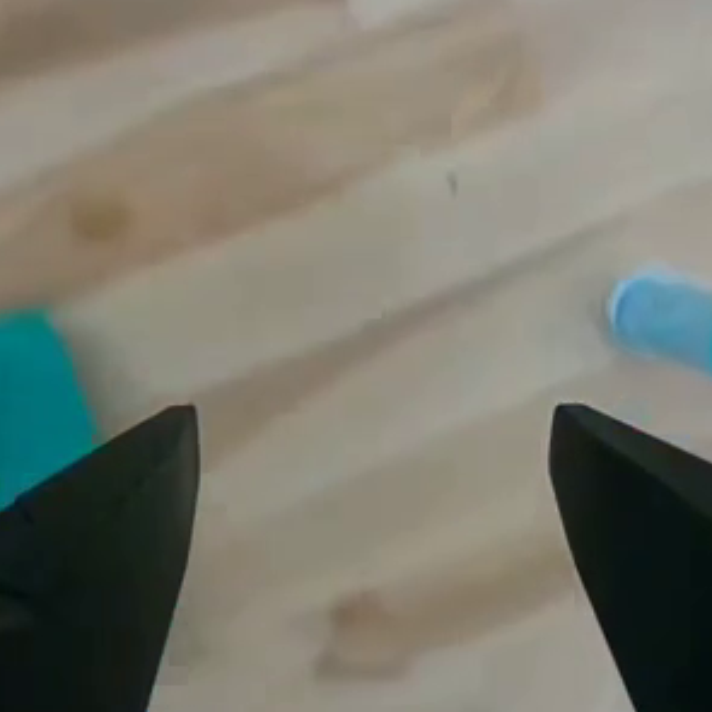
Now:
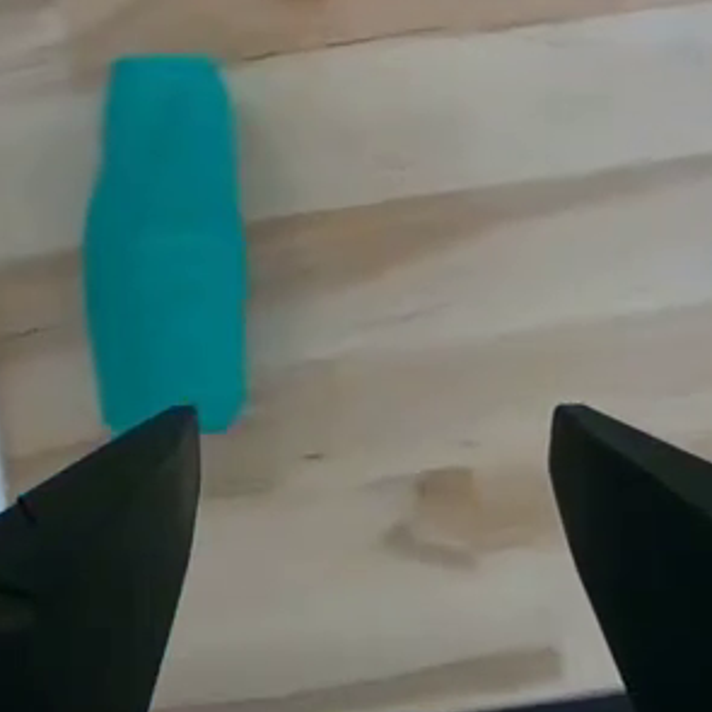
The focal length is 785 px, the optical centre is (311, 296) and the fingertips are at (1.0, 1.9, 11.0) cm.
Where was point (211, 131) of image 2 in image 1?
[47, 374]
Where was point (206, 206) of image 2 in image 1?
[56, 442]
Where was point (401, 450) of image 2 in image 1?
[308, 586]
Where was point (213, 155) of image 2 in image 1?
[52, 397]
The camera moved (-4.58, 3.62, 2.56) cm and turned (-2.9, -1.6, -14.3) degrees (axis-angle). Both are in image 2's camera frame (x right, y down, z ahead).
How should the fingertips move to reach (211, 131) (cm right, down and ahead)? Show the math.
Match in image 1: (47, 374)
Lens distortion: small
Corrected for the turn = (47, 374) rotated by (2.9, 1.6, 14.3) degrees = (65, 270)
Shift in x = 65 - 211 = -146 px
Pixels from centre = 65 - 311 = -246 px
Depth = (focal length · move right - pixels from centre · move ahead) / shift = (785 · (-4.58) - (-246) · 2.56) / (-146) = (-3595.3 - (-629.76)) / (-146) = -2965.54 / (-146) = 20.3 cm
Right of the camera = (x - centre x) · depth / focal length = (211 - 311) · 20.3 / 785 = -2.6 cm
Down from the camera = (y - centre y) · depth / focal length = (131 - 296) · 20.3 / 785 = -4.3 cm
From the fingertips = (right, down, depth) - fingertips = (-2.6, -4.3, 20.3) - (1.0, 1.9, 11.0) = (-3.6, -6.2, 9.3) cm
Between the fingers? no
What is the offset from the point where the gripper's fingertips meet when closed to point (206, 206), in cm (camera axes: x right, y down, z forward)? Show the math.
Match in image 1: (56, 442)
Lens distortion: small
Corrected for the turn = (56, 442) rotated by (2.9, 1.6, 14.3) degrees = (59, 337)
Shift in x = 59 - 206 = -147 px
Pixels from centre = 59 - 311 = -252 px
Depth = (focal length · move right - pixels from centre · move ahead) / shift = (785 · (-4.58) - (-252) · 2.56) / (-147) = (-3595.3 - (-645.12)) / (-147) = -2950.18 / (-147) = 20.1 cm
Right of the camera = (x - centre x) · depth / focal length = (206 - 311) · 20.1 / 785 = -2.7 cm
Down from the camera = (y - centre y) · depth / focal length = (206 - 296) · 20.1 / 785 = -2.3 cm
From the fingertips = (right, down, depth) - fingertips = (-2.7, -2.3, 20.1) - (1.0, 1.9, 11.0) = (-3.7, -4.2, 9.1) cm
Between the fingers? no
